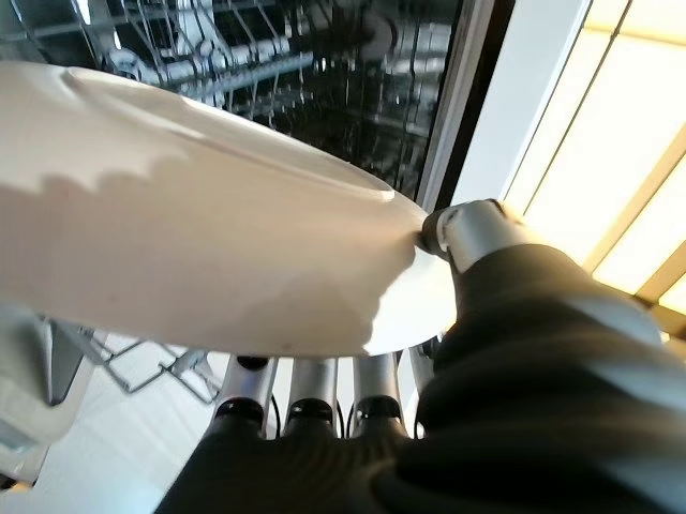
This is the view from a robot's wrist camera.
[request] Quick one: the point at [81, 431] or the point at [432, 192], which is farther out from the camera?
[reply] point at [81, 431]
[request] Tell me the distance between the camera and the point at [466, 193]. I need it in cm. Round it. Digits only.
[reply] 33
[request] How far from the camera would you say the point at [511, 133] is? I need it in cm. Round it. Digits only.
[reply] 29
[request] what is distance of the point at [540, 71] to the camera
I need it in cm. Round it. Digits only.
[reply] 26
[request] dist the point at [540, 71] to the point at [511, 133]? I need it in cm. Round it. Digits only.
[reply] 5
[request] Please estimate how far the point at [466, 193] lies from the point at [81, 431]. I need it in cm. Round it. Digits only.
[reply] 118
